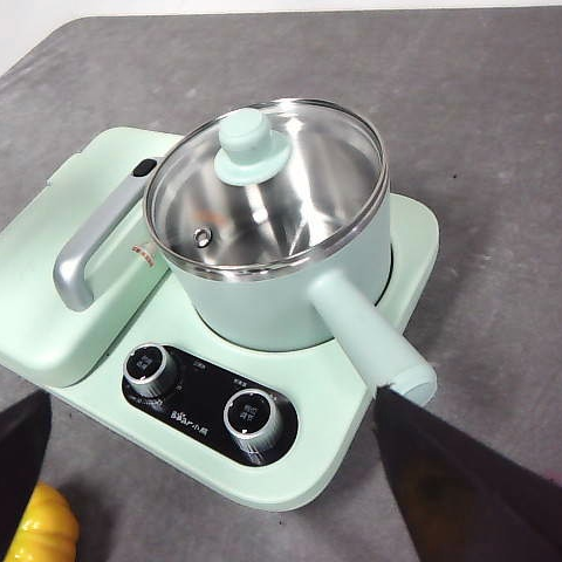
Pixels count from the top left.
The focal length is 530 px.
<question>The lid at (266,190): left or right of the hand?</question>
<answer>Right</answer>
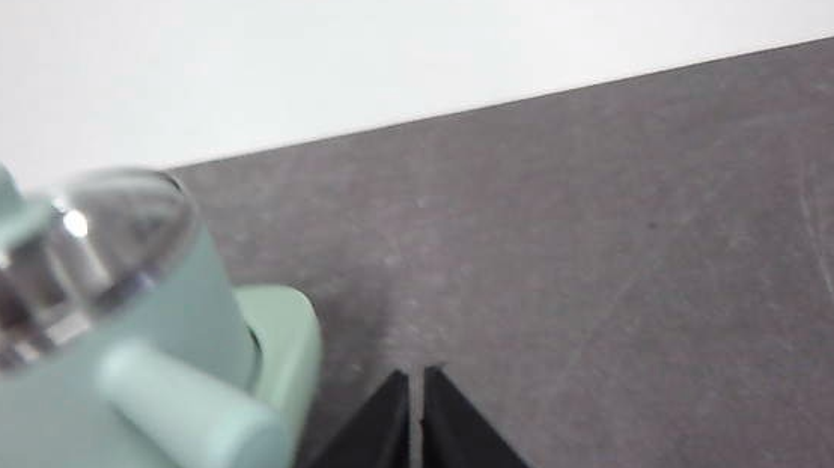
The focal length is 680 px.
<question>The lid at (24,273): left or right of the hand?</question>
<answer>Left</answer>
